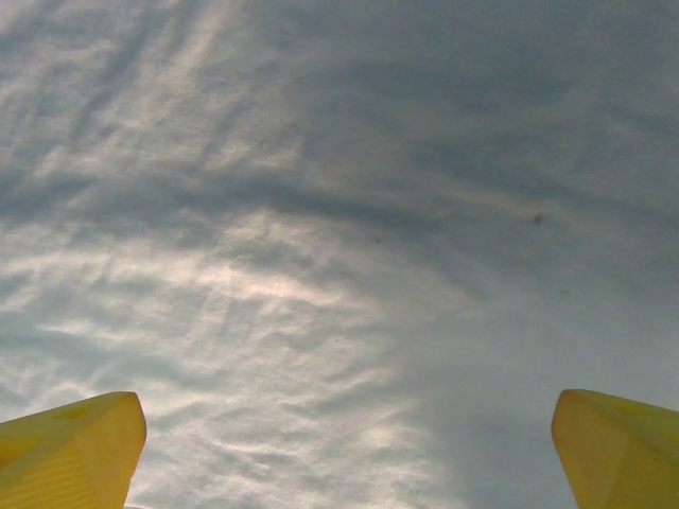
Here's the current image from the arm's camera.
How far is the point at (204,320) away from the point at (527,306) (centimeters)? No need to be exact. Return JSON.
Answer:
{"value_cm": 13}
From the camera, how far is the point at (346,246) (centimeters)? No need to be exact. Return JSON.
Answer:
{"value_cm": 16}
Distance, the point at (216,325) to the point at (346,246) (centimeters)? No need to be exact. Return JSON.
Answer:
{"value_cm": 7}
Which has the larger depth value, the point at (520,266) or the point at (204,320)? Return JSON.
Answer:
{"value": "point at (204,320)"}
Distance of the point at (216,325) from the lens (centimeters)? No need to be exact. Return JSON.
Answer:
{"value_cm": 17}
